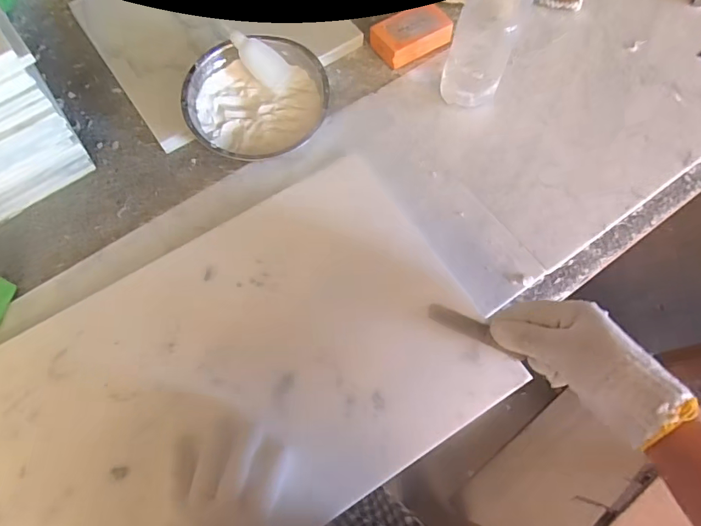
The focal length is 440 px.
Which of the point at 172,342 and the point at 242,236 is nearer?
the point at 172,342

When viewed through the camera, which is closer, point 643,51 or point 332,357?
point 332,357

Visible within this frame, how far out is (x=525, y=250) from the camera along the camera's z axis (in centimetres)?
48.4

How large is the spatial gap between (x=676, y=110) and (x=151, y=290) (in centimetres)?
64.2

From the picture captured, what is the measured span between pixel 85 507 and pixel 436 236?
42.2 cm

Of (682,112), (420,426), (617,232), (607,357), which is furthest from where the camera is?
(682,112)

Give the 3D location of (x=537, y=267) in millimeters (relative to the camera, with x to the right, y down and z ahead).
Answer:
(196, 4, 479)

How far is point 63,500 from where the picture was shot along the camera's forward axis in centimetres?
37.3

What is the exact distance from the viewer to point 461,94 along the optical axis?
538 millimetres

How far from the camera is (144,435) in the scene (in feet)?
1.28

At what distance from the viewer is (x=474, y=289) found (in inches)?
18.24

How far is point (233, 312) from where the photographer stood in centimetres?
43.8

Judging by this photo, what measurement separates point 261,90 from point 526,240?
345 millimetres

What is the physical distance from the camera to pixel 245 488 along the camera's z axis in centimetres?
35.9

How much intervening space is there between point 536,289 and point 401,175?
190mm

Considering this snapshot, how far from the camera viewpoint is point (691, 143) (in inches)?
21.12

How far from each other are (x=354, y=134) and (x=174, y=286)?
10.72 inches

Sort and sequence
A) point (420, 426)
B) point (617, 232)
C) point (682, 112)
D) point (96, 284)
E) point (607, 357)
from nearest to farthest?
point (607, 357) < point (420, 426) < point (96, 284) < point (617, 232) < point (682, 112)

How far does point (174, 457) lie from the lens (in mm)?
379

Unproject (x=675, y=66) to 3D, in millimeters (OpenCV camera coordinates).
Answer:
(404, -245, 575)

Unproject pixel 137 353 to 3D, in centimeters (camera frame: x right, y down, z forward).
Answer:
(-21.0, 8.9, 42.0)

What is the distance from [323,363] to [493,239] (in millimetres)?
228
